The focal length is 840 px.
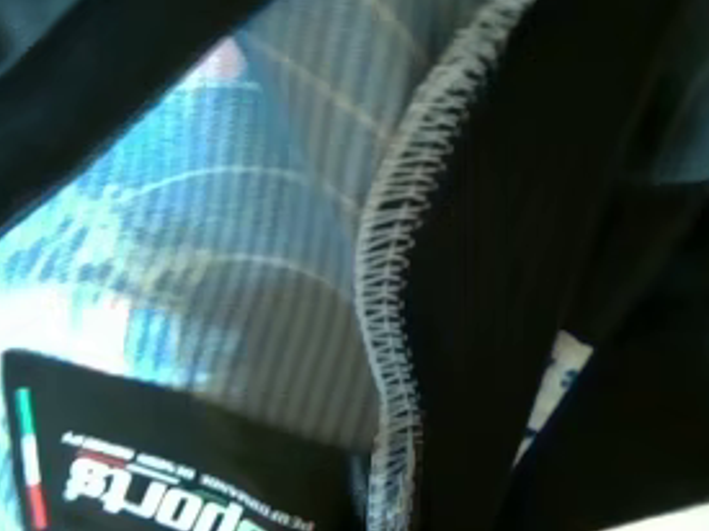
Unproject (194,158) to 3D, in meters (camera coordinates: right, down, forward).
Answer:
(-0.027, -0.018, 0.146)

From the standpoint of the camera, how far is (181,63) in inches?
5.64

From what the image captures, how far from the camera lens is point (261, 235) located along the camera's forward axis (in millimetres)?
145

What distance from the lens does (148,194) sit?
0.149 m

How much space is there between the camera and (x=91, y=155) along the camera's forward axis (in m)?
0.151

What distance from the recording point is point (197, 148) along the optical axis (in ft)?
0.478

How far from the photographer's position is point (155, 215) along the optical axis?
14.9 cm

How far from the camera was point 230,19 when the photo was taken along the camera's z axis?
13.9cm

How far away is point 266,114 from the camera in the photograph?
141 mm

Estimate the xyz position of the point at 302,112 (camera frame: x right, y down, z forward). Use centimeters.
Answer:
(-0.8, -2.5, 13.9)

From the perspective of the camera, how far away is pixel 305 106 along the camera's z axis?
0.139 metres
